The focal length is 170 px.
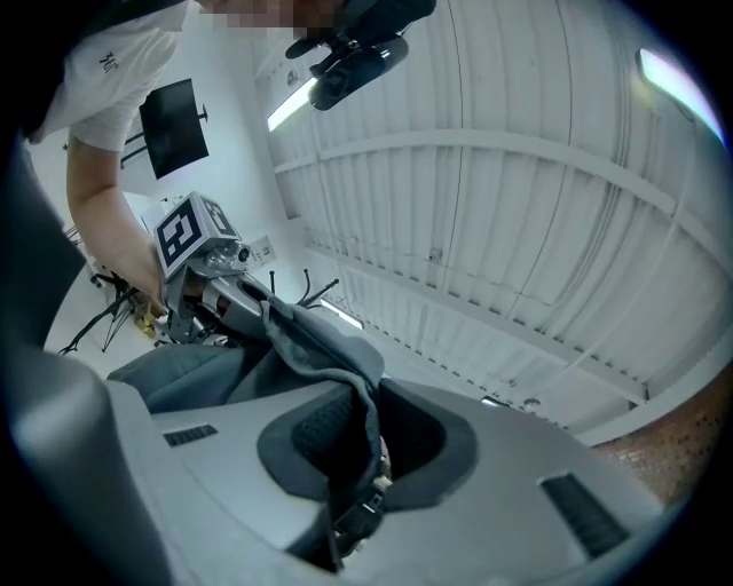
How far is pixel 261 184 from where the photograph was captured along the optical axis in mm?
2469

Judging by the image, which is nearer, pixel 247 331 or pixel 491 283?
pixel 247 331

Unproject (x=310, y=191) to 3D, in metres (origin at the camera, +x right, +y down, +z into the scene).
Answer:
(-0.905, -1.577, 2.478)

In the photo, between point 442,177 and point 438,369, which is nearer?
point 442,177

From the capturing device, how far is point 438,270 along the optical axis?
5.836ft

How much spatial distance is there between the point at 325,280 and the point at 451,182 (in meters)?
3.274

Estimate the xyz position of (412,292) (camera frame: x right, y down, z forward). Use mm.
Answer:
(521, 25, 1957)

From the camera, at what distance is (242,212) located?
240.7 cm

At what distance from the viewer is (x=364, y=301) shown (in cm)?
323.6

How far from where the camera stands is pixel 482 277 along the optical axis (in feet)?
4.769

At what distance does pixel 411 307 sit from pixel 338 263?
134.8cm

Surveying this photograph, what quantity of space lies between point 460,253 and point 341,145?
1.565 m

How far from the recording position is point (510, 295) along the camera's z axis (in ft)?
4.383

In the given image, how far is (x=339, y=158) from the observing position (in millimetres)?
1758

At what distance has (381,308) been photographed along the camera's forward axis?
2964 millimetres

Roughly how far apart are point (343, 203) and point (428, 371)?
2.980 metres

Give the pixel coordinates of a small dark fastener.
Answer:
[370,495]

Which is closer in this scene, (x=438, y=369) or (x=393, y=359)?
(x=438, y=369)
